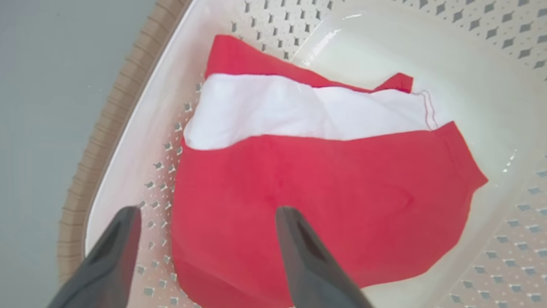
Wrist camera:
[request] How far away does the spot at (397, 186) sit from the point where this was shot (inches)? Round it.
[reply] 9in
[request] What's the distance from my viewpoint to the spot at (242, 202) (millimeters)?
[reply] 190mm
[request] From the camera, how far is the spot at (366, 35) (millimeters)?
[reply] 276mm
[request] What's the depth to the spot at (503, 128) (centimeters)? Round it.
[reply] 25cm
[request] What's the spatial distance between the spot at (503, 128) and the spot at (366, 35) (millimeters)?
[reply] 113mm
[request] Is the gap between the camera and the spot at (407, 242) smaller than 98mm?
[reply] no
